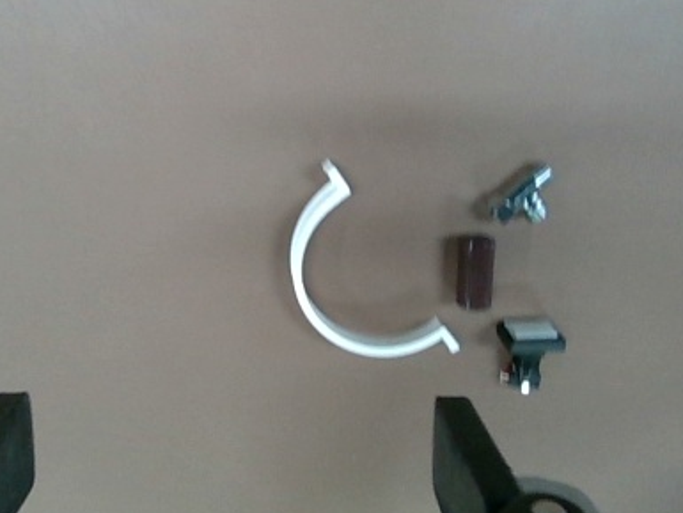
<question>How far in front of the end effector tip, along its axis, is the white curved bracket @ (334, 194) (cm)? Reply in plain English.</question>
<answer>40.3 cm.</answer>
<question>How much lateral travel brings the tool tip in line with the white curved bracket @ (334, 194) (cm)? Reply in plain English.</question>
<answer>Estimate: 5.8 cm right.</answer>
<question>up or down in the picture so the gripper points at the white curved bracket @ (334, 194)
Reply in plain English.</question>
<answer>Up, in its own frame.</answer>
